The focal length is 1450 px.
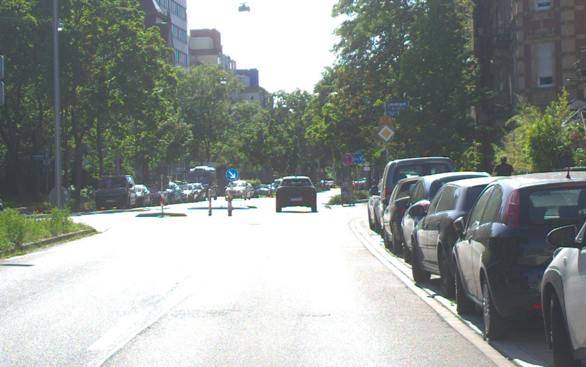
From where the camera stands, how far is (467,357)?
12459 mm

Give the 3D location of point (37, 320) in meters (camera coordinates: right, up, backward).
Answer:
(-2.67, -1.42, -15.18)

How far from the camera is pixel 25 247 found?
92.3 ft

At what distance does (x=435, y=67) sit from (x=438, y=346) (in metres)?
67.2

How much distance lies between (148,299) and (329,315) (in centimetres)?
298

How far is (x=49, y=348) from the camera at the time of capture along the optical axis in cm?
1300

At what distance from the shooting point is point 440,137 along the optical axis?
79274 millimetres

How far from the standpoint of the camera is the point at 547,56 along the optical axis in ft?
223

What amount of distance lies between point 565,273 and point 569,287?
264mm

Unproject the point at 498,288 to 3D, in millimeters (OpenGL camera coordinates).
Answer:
(1861, -941, -13133)

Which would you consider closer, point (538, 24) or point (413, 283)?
point (413, 283)

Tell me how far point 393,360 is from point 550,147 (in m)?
27.1

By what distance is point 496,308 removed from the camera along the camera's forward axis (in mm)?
13271

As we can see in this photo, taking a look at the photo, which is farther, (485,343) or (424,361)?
(485,343)

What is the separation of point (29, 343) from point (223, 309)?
12.9ft

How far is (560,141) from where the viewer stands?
3868 cm

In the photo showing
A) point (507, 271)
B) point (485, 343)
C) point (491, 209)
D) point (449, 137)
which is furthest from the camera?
point (449, 137)

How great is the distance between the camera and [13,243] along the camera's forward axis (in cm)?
2720

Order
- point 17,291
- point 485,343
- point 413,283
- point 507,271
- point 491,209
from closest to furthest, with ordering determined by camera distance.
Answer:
point 507,271, point 485,343, point 491,209, point 17,291, point 413,283

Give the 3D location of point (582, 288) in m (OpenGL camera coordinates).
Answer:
(2.01, -0.72, -10.06)

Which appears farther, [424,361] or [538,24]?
[538,24]

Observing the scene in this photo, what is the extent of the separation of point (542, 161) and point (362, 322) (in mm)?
27163

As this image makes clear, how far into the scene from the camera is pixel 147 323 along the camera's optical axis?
1500cm
